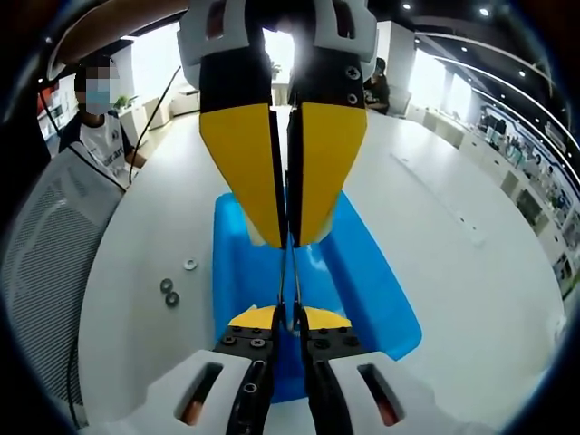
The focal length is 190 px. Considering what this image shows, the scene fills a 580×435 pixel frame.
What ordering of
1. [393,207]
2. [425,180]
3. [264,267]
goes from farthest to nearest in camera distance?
1. [425,180]
2. [393,207]
3. [264,267]

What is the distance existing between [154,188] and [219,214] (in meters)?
0.213

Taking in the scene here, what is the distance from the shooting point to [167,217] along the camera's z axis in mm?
218

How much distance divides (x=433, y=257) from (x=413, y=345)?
0.503 ft

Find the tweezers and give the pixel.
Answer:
(288,273)

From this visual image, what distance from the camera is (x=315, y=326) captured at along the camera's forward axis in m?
0.081

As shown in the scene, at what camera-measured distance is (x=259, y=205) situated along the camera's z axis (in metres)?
0.058

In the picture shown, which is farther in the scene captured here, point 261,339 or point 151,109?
point 151,109

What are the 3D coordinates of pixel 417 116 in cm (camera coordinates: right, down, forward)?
(191.5, -161.0, 213.3)

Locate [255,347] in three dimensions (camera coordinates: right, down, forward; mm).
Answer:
(-15, 51, 64)

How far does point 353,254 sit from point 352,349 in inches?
4.22

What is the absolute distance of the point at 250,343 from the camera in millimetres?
66

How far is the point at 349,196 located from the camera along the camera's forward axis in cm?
26.4

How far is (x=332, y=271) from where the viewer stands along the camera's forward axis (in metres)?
0.175

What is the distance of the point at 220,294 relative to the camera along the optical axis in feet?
0.354

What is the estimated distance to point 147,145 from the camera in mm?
2260

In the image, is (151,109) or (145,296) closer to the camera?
(145,296)

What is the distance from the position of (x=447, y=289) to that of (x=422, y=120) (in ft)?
10.137
